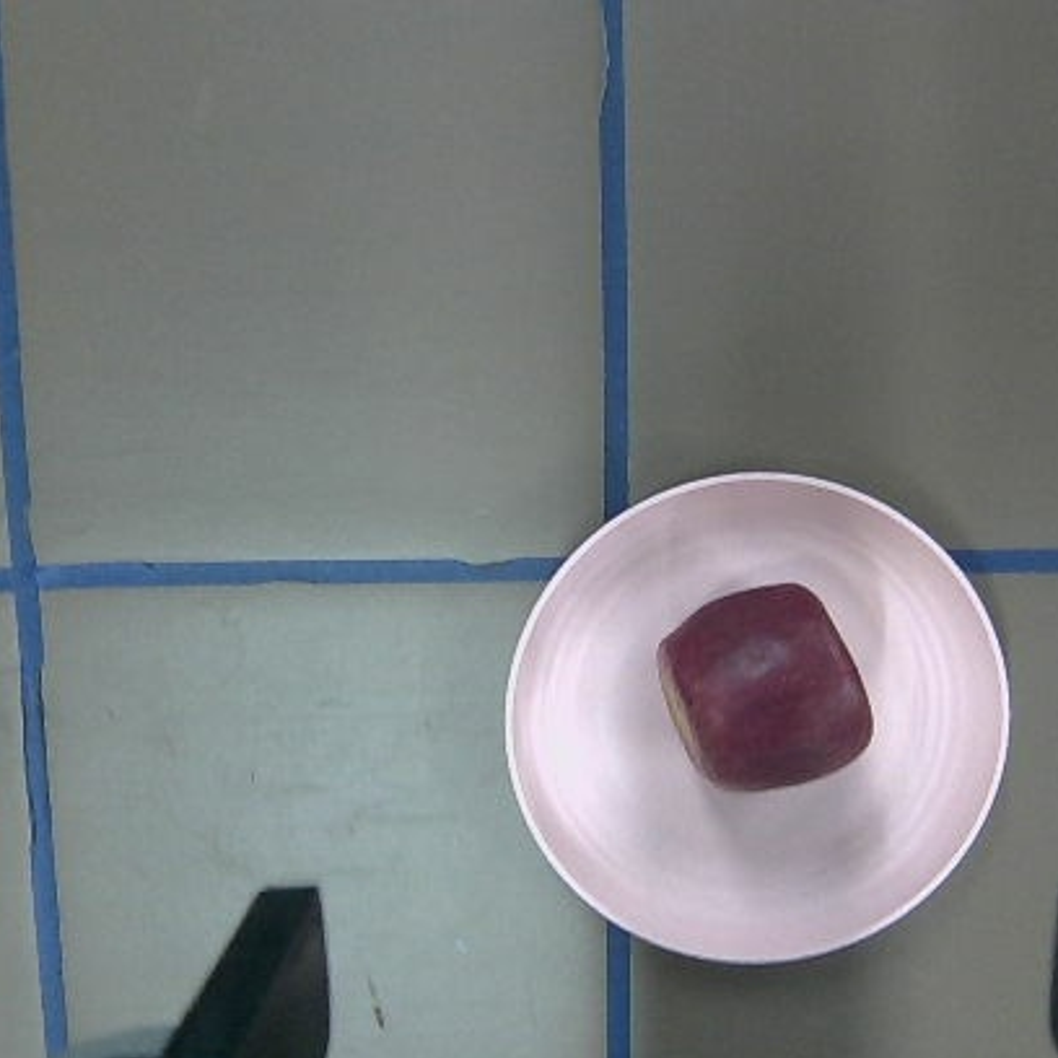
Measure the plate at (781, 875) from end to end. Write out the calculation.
Physical size: about 19.6 cm
Edges: (506, 717), (1007, 717)
Size in pixels = 1007 - 506 = 501 px
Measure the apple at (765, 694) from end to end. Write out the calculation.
Physical size: about 7.1 cm
Edges: (732, 596), (796, 785)
Size in pixels = sqrt((796 - 732)^2 + (785 - 596)^2) = 200 px
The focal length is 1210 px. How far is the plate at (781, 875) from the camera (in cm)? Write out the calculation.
Depth = focal length * physical size / size in pixels = 1210 * 19.6 / 501 = 47.3 cm
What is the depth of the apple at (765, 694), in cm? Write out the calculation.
Depth = focal length * physical size / size in pixels = 1210 * 7.1 / 200 = 43.0 cm
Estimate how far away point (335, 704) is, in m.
0.496
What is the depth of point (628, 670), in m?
0.490
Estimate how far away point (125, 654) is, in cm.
49.1
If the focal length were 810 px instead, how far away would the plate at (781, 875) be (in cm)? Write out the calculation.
Depth = focal length * physical size / size in pixels = 810 * 19.6 / 501 = 31.7 cm
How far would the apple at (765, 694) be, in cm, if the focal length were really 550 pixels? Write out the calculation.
Depth = focal length * physical size / size in pixels = 550 * 7.1 / 200 = 19.5 cm
